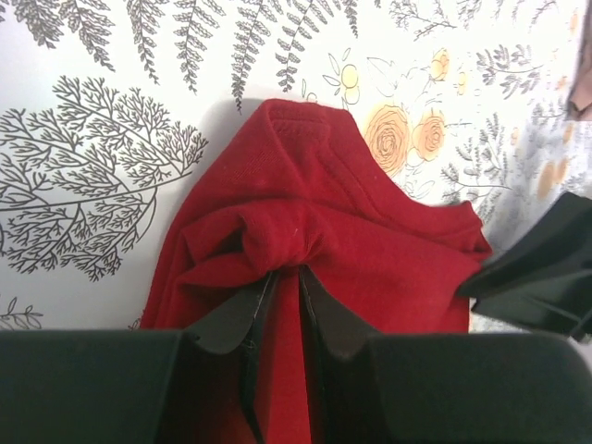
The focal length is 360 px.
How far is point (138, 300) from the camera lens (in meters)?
0.125

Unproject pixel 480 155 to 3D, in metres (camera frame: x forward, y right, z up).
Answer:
(0.255, 0.136, 0.049)

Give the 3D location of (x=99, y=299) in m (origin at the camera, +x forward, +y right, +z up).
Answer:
(0.117, -0.061, -0.024)

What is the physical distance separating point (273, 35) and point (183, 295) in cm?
9.8

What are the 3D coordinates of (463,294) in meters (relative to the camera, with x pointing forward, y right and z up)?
(0.268, 0.130, -0.051)

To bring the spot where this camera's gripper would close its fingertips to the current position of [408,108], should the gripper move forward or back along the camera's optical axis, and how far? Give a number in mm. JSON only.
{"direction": "forward", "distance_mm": 42}

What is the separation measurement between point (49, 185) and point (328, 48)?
11.5cm

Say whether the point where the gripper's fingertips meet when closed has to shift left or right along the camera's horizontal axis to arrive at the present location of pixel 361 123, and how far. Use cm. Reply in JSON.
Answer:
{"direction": "right", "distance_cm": 3.6}

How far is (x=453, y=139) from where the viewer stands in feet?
0.744

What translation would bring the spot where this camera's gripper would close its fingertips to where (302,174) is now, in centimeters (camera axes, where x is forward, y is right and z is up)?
(0.2, 0.7, 3.9)

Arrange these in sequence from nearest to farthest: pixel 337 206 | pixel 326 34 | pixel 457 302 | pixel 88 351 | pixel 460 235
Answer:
pixel 88 351, pixel 326 34, pixel 337 206, pixel 460 235, pixel 457 302

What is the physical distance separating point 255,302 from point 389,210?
118 mm

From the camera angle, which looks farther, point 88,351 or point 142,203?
point 142,203

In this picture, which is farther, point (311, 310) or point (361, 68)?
point (361, 68)

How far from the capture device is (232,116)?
130mm

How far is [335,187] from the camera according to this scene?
0.167 m

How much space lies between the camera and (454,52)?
20.5cm

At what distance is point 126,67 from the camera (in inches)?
4.14

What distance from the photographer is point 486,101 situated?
9.49 inches

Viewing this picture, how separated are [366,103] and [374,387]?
0.158 metres

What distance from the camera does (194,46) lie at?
4.55 inches

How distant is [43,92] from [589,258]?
0.318 meters

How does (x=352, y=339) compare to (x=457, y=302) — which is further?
(x=457, y=302)

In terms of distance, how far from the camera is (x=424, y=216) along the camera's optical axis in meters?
0.218

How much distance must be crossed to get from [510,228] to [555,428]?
13.63 inches

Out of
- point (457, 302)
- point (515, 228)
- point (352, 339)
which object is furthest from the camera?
point (515, 228)

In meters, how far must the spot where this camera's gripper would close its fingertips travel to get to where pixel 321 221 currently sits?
0.025
